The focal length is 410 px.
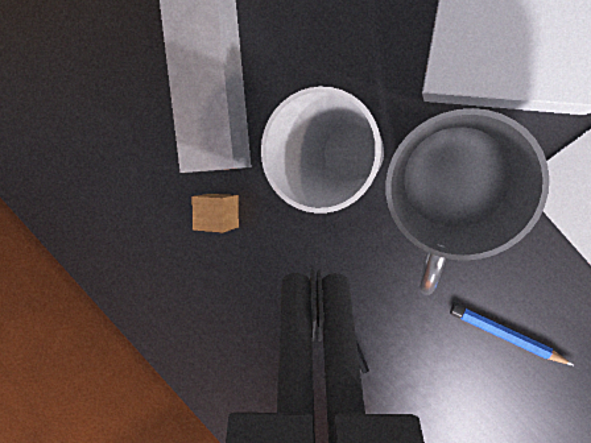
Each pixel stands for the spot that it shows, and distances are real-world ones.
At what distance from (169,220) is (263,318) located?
135mm

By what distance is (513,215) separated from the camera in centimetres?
25.3

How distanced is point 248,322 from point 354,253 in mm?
128

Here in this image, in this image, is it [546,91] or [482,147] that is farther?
[482,147]

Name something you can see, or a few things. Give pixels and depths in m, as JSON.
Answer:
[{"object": "cube", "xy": [215, 212], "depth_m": 0.358}, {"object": "pencil", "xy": [507, 334], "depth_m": 0.314}, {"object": "block", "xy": [206, 79], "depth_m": 0.338}, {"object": "cup", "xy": [321, 149], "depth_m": 0.337}, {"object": "mug", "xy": [466, 187], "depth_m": 0.313}]

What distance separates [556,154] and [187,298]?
0.345 meters

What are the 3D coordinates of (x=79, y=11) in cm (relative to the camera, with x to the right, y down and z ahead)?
(-21.3, -20.8, 40.9)

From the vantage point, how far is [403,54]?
0.318 m

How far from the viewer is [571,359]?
1.018 ft

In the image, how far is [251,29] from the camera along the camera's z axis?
35.4 centimetres

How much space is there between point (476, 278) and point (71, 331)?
0.572 m

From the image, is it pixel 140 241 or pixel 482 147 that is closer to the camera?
pixel 482 147

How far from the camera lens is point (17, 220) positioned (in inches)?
27.53

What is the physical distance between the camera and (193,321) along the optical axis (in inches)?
16.52

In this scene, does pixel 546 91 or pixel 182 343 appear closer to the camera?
pixel 546 91

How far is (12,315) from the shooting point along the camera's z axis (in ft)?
1.863

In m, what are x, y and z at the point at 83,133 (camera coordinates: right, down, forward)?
(-0.222, -0.091, 0.430)

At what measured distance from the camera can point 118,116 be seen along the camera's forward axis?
0.412 m
